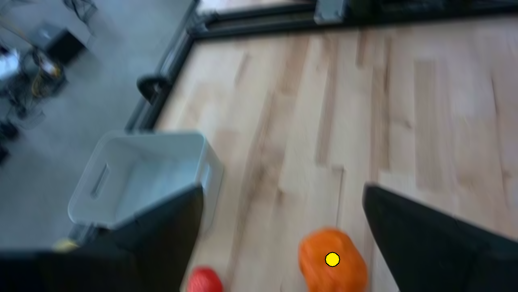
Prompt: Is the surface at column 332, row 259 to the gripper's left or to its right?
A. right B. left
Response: A

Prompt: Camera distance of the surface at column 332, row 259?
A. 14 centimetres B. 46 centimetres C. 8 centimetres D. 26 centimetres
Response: D

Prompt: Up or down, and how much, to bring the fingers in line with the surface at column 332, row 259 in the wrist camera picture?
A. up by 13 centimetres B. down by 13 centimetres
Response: B

